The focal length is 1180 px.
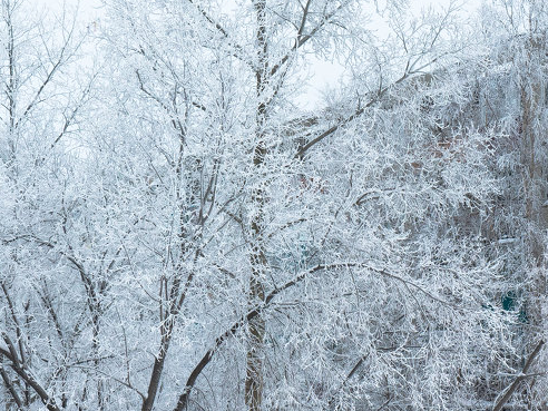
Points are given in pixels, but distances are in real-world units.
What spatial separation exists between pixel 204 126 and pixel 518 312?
1251 cm

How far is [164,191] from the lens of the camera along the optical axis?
16.5m

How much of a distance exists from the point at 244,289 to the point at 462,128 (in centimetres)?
1003

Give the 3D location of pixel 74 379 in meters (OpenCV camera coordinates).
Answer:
(-3.04, 2.64, 17.77)

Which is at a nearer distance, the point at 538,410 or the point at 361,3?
the point at 361,3

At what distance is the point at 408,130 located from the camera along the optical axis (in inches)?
771

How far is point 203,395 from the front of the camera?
1949 centimetres

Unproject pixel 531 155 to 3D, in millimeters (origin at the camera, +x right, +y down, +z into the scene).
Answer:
(6163, -1196, 28285)

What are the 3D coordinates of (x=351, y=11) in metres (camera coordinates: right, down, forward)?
(1.24, -3.10, 18.96)

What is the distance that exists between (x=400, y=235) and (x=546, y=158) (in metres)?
12.5

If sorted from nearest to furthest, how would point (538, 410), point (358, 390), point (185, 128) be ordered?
point (185, 128)
point (358, 390)
point (538, 410)

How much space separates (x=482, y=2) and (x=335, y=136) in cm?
1130

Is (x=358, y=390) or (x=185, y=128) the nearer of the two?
(x=185, y=128)

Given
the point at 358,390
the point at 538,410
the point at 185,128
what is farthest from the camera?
the point at 538,410

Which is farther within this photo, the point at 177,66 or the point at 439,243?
the point at 439,243

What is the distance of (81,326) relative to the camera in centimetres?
1799

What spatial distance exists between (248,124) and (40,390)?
5.01 m

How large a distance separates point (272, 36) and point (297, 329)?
178 inches

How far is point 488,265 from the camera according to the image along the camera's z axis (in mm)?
19734

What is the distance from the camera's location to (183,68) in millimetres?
17109

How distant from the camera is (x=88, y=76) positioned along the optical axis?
20.4m

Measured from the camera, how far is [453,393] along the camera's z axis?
73.2 feet

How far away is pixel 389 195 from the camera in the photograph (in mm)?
17634
